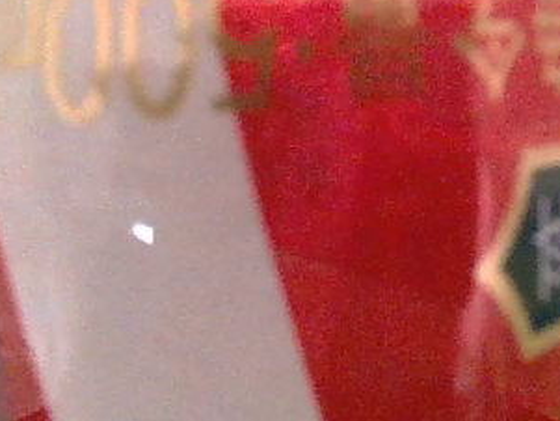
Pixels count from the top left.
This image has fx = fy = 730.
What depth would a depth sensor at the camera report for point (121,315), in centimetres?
about 5.5 centimetres

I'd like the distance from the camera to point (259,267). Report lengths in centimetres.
about 5.4 centimetres

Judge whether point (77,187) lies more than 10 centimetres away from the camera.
no

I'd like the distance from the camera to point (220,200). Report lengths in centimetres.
about 5.5 centimetres

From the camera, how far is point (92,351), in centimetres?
about 5.5 centimetres

